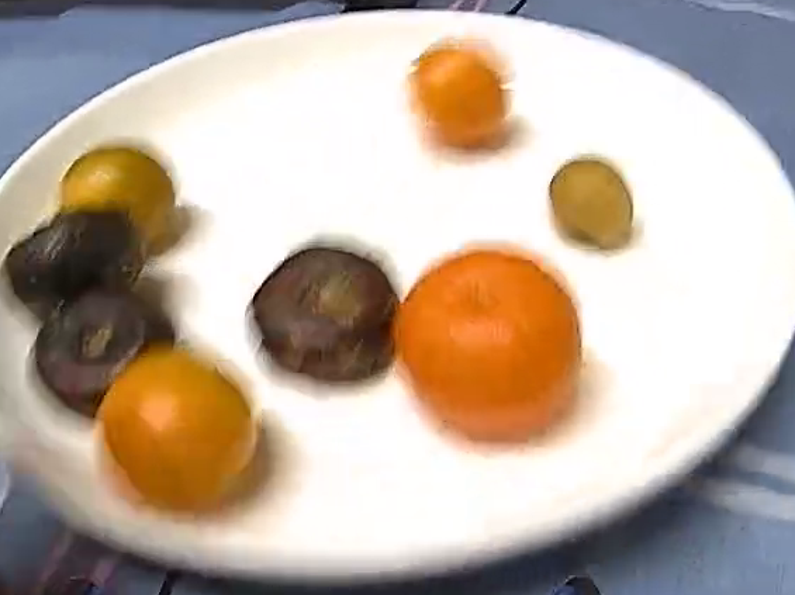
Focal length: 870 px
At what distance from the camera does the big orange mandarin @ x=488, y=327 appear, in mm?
192 mm
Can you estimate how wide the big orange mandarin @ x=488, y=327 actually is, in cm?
4.2 cm
